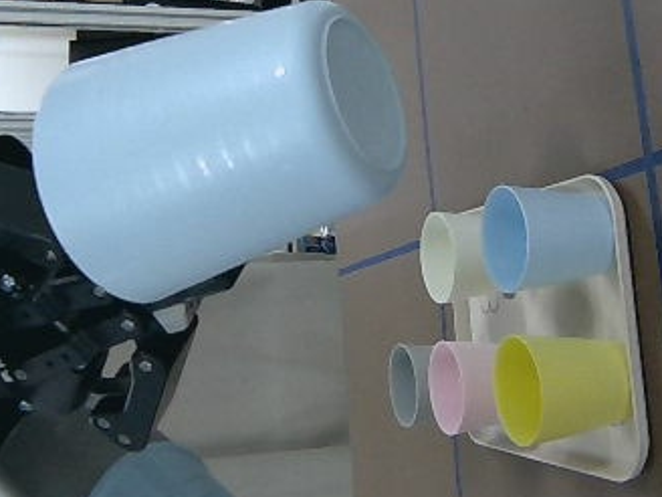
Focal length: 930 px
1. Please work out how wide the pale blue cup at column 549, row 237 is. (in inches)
2.6 inches
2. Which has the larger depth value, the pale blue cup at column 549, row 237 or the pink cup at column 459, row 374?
the pink cup
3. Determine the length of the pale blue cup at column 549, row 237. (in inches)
3.7 inches
